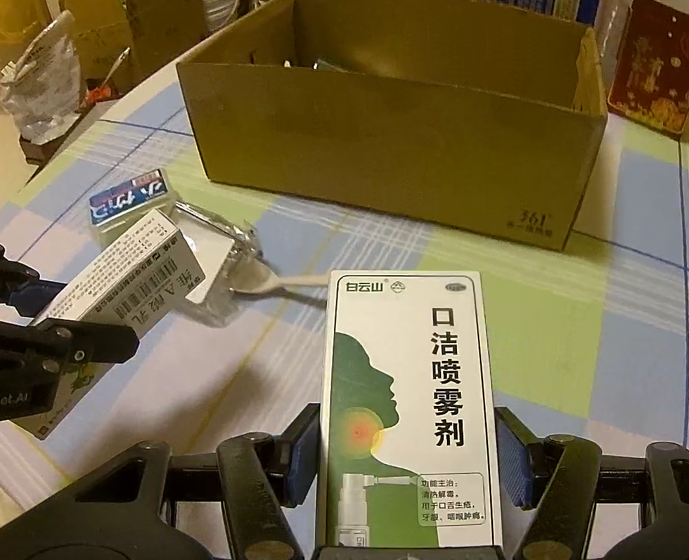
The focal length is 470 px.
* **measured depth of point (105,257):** 8.3 inches.
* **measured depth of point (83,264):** 15.4 inches.
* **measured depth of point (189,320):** 13.4 inches.
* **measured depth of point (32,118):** 40.5 inches.
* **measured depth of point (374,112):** 12.8 inches.
